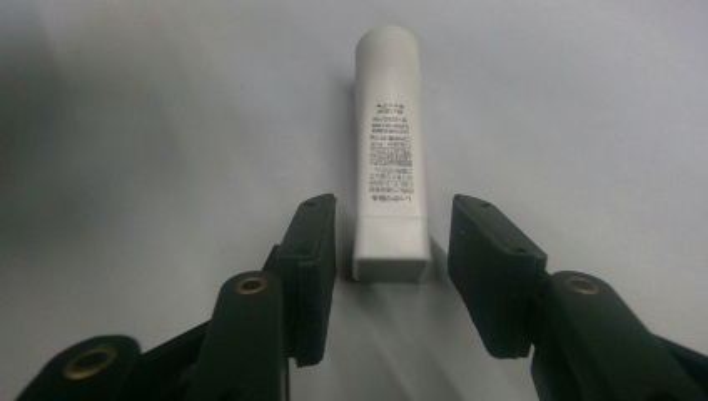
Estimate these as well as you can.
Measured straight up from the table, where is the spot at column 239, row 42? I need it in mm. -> 0
